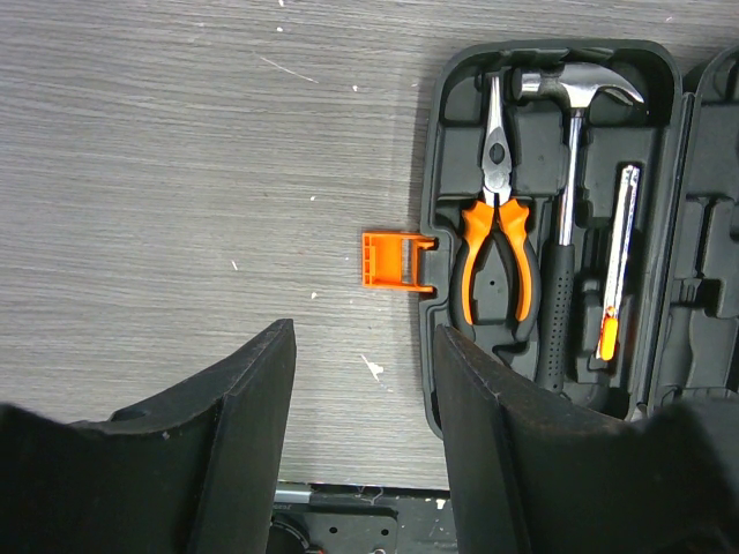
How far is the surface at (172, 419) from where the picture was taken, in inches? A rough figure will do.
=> 3in.
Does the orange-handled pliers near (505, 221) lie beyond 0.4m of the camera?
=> No.
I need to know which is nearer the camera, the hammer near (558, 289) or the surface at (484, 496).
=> The surface at (484, 496).
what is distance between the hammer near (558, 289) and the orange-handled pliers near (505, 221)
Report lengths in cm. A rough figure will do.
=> 6cm.
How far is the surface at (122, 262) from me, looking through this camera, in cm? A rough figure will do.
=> 30cm.
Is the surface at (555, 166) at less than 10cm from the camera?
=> No.
